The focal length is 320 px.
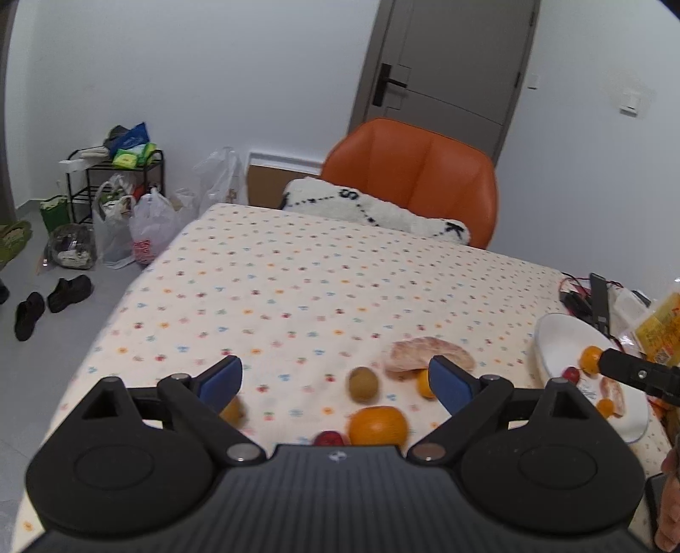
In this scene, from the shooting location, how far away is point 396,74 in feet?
4.382

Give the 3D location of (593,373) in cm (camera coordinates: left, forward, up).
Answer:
(-32.7, 29.5, -11.3)

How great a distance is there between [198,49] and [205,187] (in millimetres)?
783

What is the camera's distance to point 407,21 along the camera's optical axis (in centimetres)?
115.6

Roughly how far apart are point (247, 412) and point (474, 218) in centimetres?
70.7

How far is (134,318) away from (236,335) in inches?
4.07

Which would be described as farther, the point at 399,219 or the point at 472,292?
the point at 399,219

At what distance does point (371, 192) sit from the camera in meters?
0.843

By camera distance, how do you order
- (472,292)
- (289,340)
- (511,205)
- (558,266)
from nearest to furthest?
1. (289,340)
2. (472,292)
3. (558,266)
4. (511,205)

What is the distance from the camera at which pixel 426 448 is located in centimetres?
6.1

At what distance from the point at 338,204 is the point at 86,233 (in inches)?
56.31

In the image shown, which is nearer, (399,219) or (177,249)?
(177,249)

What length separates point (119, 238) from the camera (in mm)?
1264

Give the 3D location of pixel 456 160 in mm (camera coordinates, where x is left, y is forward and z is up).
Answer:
(-317, 762, 332)

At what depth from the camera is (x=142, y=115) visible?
4.451ft

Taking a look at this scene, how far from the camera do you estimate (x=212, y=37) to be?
45.73 inches

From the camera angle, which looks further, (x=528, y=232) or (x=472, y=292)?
(x=528, y=232)

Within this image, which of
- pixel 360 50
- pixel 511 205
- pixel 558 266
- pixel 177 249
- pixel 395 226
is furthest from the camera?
pixel 511 205

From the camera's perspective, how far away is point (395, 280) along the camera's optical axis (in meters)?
0.400

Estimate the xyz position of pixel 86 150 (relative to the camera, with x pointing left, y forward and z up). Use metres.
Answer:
(1.393, 1.216, 0.740)

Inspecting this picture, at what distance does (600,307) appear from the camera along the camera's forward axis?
406mm

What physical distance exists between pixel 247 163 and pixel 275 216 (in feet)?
4.142

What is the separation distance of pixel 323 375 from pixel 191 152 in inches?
67.31
